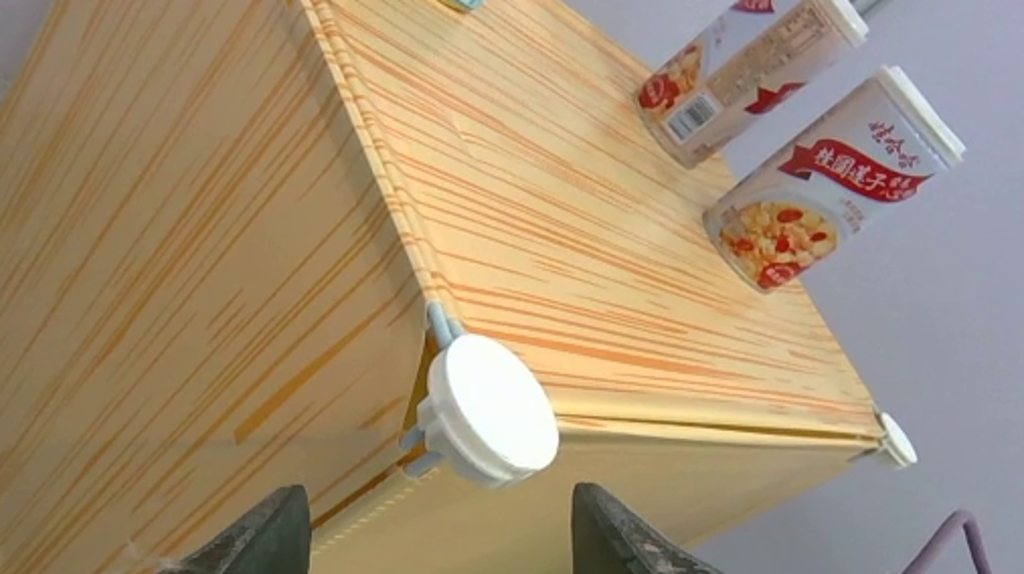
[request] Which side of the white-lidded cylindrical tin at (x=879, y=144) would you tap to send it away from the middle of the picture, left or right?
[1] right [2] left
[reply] [2]
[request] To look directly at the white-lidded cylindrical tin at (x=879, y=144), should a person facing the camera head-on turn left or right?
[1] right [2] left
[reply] [2]
